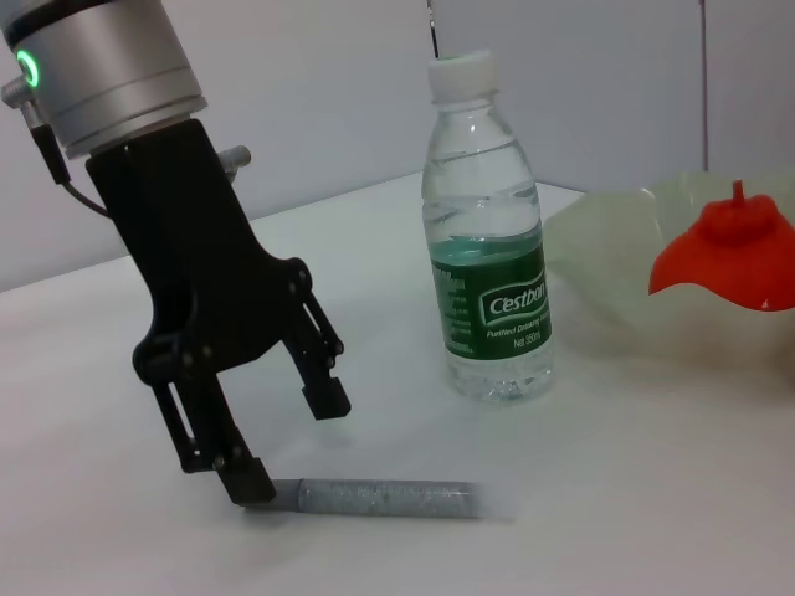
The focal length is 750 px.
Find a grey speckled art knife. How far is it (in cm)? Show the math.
Location: (379, 501)
Endpoints: (375, 480), (375, 515)
Span in pixels = 515 - 480 = 35 px
Actual span ≈ 1.6 cm
Depth = focal length · actual span / span in pixels = 750 · 1.6 / 35 = 34.3 cm
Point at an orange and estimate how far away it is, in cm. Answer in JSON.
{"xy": [733, 248], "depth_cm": 41.6}
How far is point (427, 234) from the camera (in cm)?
39.5
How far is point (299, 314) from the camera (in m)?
0.341
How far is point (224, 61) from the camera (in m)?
0.812
